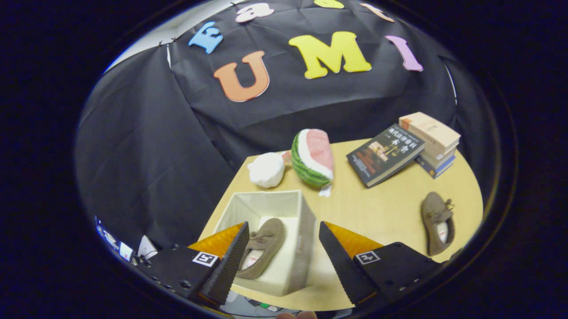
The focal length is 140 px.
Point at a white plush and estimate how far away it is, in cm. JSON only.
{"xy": [266, 169], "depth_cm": 50.3}
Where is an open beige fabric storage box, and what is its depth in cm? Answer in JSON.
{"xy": [305, 230], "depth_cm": 26.3}
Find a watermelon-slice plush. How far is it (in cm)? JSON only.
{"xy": [313, 157], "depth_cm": 44.0}
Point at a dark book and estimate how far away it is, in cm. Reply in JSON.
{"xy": [384, 153], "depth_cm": 40.8}
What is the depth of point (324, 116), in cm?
67.8
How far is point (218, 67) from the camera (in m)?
0.584
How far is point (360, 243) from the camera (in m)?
0.086
